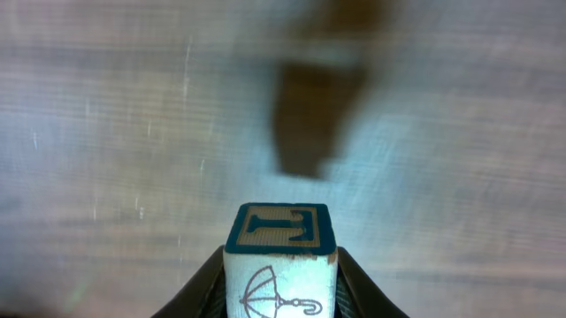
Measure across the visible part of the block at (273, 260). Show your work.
Actual span ≈ 3.0 cm
Opposite edges: (224, 260), (337, 260)
Apparent span = 337 - 224 = 113 px
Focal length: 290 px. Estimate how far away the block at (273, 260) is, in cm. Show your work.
Depth = focal length * actual span / apparent span = 290 * 3.0 / 113 = 7.7 cm
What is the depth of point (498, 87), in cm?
8.4
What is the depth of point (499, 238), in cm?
11.9
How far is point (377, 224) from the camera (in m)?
0.13
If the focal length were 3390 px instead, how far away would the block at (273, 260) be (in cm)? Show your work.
Depth = focal length * actual span / apparent span = 3390 * 3.0 / 113 = 90.0 cm
